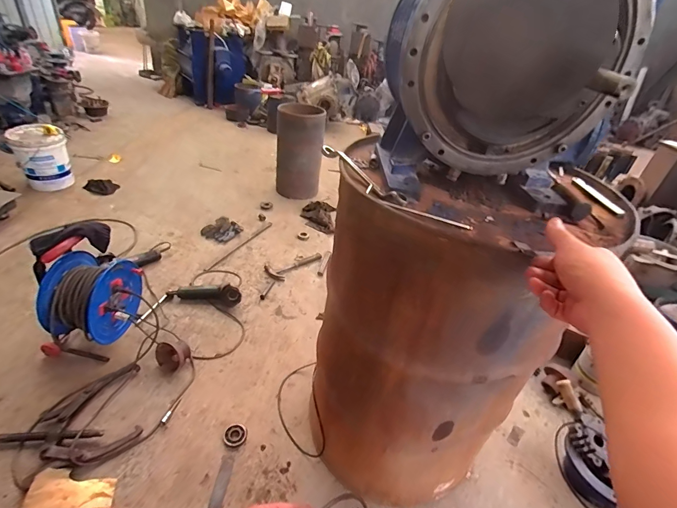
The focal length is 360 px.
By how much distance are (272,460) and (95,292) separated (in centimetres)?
79.7

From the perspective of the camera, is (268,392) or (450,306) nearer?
(450,306)

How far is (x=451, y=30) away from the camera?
1.804 ft

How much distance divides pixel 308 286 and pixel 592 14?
1441 mm

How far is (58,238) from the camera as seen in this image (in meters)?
1.095

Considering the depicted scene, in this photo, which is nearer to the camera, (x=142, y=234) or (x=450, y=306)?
(x=450, y=306)

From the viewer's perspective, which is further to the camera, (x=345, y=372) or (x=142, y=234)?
(x=142, y=234)

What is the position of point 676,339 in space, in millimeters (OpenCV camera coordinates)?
(277, 71, 304)

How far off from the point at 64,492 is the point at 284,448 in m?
0.603

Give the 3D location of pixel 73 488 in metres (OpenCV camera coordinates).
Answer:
(-0.730, 0.647, 0.941)

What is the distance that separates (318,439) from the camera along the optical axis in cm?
108.3

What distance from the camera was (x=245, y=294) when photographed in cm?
165.3

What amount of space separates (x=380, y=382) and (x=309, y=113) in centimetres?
183.9

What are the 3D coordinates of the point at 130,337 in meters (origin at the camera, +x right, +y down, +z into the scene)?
(-0.846, 0.342, 1.411)

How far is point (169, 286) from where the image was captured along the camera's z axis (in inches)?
65.61

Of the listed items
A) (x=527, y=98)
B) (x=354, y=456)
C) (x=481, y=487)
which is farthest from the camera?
(x=481, y=487)

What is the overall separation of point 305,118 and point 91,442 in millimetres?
1899

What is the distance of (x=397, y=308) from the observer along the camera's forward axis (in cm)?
64.8

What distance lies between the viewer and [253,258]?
187.2 centimetres

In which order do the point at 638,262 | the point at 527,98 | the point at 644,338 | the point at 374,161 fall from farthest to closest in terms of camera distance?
the point at 638,262 → the point at 374,161 → the point at 527,98 → the point at 644,338

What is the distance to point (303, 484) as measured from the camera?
104.0cm

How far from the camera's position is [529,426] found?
1.293 metres

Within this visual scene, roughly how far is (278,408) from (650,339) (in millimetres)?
1118
